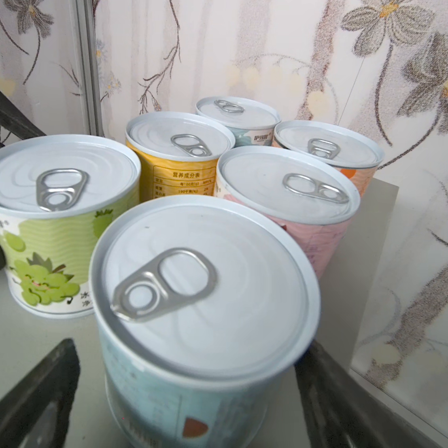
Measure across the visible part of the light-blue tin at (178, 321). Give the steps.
Real span ≈ 6.3 cm
Endpoints: (97, 321), (318, 321)
Span in pixels = 318 - 97 = 221 px
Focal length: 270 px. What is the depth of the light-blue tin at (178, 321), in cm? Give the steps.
Distance from the camera = focal length × real span / span in pixels = 270 × 6.3 / 221 = 7.7 cm
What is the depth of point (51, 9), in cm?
59.9
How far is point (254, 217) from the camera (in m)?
0.116
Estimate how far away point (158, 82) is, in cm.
59.4
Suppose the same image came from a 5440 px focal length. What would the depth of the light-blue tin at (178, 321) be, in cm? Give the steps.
Distance from the camera = focal length × real span / span in pixels = 5440 × 6.3 / 221 = 155.1 cm
